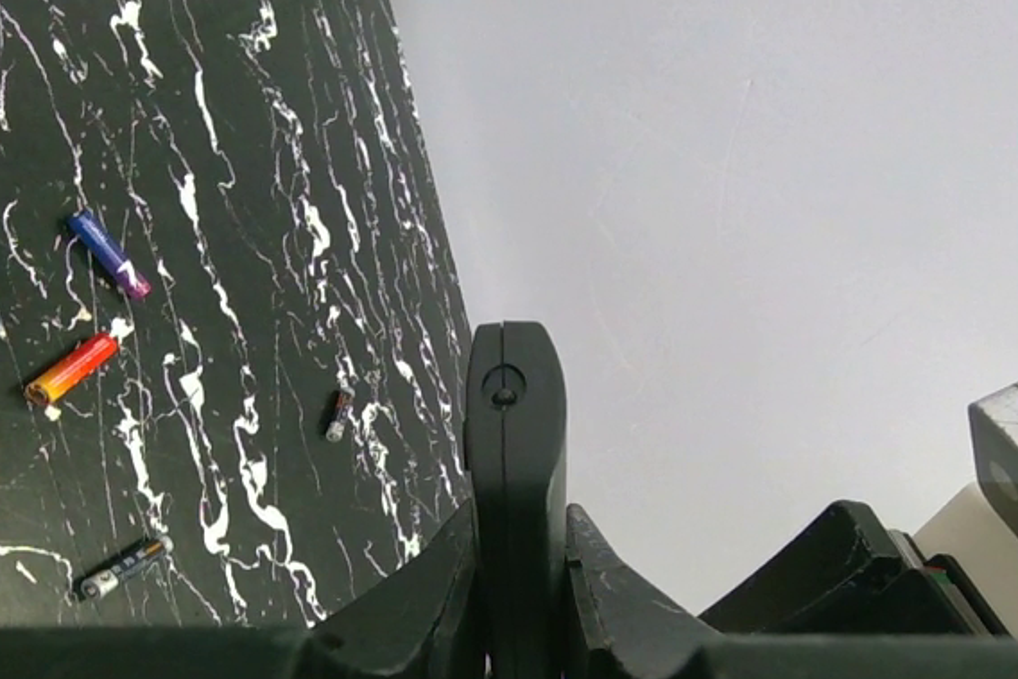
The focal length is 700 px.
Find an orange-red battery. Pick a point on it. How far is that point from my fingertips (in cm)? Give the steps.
Where the fingertips would meet: at (522, 516), depth ≈ 14.9 cm
Orange-red battery: at (56, 382), depth ≈ 27.8 cm
Forward = object depth - fingertip depth = 27.8 - 14.9 = 12.9 cm
Right of the fingertips ≈ -18.9 cm
Down from the fingertips ≈ -3.7 cm
Straight-line distance = √(forward² + right² + down²) = √(12.9² + (-18.9)² + (-3.7)²) = 23.2 cm
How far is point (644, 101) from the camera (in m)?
0.73
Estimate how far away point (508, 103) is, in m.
0.77
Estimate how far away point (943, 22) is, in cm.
65.1
